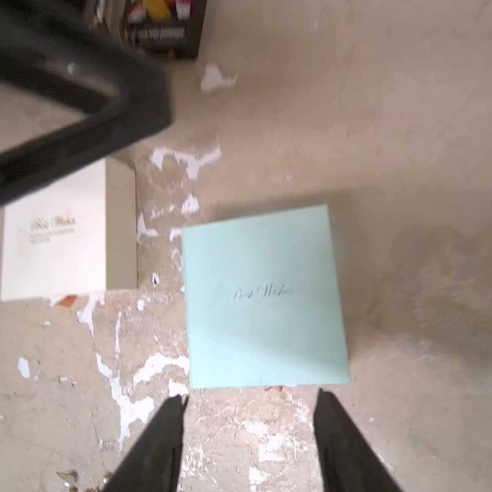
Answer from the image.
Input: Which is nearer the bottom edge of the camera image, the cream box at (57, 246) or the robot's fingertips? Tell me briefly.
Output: The robot's fingertips are closer to the bottom edge than the cream box at (57, 246).
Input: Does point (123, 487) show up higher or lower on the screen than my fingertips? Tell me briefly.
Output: In the image, point (123, 487) appears lower than the fingertips.
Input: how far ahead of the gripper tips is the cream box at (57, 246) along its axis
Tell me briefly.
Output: 130 mm along the approach axis.
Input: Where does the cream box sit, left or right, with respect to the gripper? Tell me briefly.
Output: Confirmed: left.
